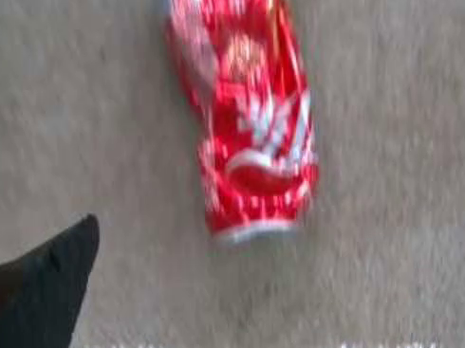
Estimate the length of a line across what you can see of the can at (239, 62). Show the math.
Physical size ~ 6.3 cm
Opposite edges: (179, 76), (299, 49)
Size in pixels = sqrt((299 - 179)**2 + (76 - 49)**2) = 123 px
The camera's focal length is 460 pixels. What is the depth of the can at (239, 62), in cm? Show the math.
Depth = focal length * physical size / size in pixels = 460 * 6.3 / 123 = 23.6 cm
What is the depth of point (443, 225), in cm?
26.2
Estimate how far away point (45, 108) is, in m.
0.282
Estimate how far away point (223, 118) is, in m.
0.227
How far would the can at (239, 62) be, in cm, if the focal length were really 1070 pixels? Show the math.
Depth = focal length * physical size / size in pixels = 1070 * 6.3 / 123 = 54.8 cm
